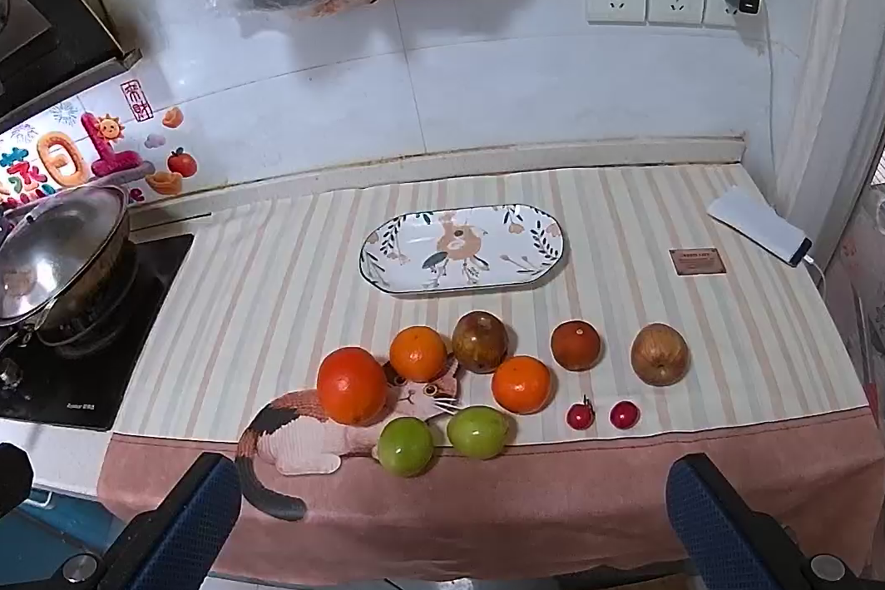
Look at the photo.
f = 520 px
Measured point to point, the smaller orange at [417, 354] and the patterned oval plate at [472, 245] are 217 mm apart.
The distance of the apple at [477, 429] from the small card at [689, 260] is about 390 mm.
When the apple at [477, 429] and the patterned oval plate at [472, 245] are compared by distance to the camera, the closer is the apple.
The smaller orange at [417, 354] is roughly 64 mm across.
The apple at [477, 429] measures 61 mm across.
The longest side of the patterned oval plate at [472, 245] is approximately 284 mm.
